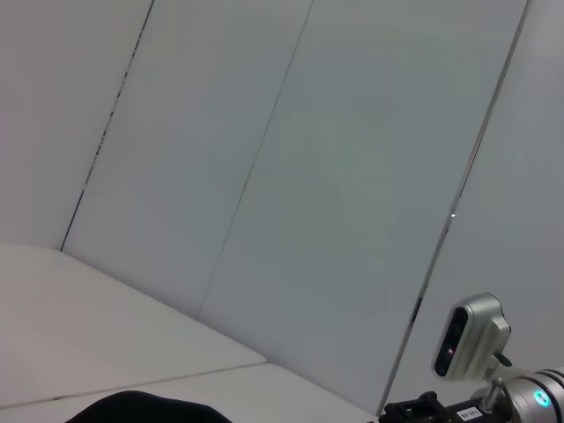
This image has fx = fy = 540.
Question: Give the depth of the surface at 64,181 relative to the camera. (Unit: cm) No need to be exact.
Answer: 114 cm or so.

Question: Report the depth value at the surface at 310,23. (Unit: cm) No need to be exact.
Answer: 100 cm.

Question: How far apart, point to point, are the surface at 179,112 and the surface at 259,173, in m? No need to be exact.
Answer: Roughly 0.24 m in a straight line.

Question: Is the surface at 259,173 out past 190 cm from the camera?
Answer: Nope.

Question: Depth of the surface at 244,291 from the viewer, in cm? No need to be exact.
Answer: 99 cm.

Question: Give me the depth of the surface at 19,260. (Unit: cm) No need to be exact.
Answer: About 98 cm.

